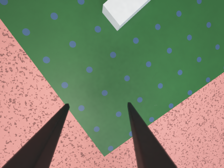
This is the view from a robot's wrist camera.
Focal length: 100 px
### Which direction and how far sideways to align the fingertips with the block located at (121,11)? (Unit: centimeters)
I'd say 2.8 cm right.

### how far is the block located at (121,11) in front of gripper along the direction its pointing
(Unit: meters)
I'd say 0.120 m.

